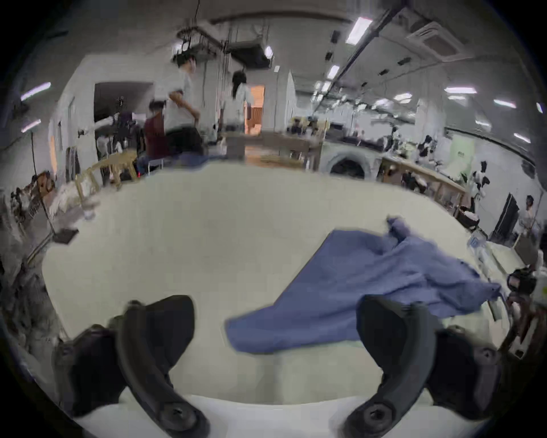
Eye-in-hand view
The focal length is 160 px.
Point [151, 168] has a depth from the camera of 1.563m.
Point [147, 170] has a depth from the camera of 1.562m.
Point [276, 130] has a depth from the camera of 5.559m.
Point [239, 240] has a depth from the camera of 0.374m.
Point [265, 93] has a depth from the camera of 4.837m.
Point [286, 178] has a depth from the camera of 0.815m.
